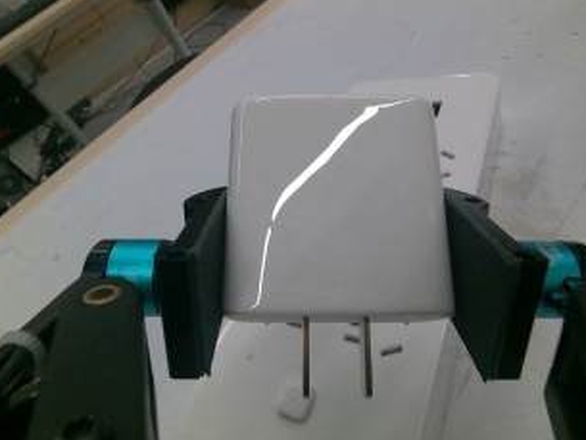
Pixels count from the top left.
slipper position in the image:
Not in frame
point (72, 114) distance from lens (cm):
220.5
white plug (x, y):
(335, 210)
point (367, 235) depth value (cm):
7.3
